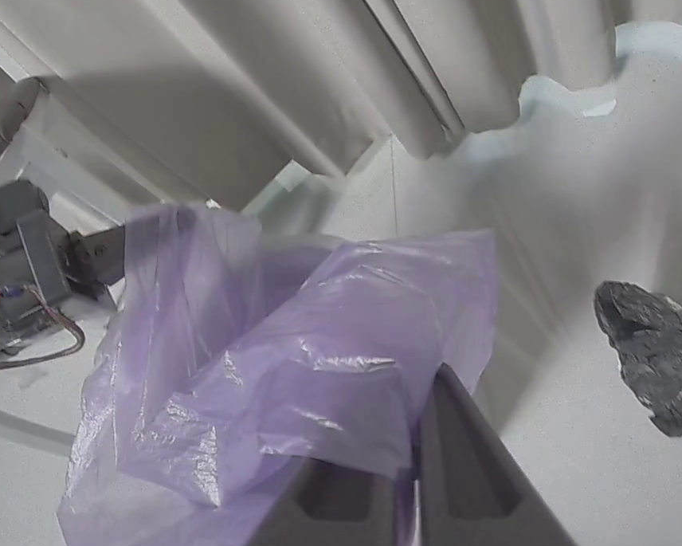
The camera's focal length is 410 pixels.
Let me know the depth of the spot at (417, 11). Report lengths in meters. Tell me briefly. Depth: 0.36 meters.
Work out how far the spot at (503, 428) is from the camera's viewpoint. Report lengths in meters. Tell me briefly. 0.41 meters, roughly.
Find the depth of the spot at (370, 53). Report lengths in meters. Tell me briefly. 0.42 meters, roughly.
What depth would a depth sensor at the camera report for the spot at (273, 65) (meters)? Tell me briefly. Depth: 0.48 meters.
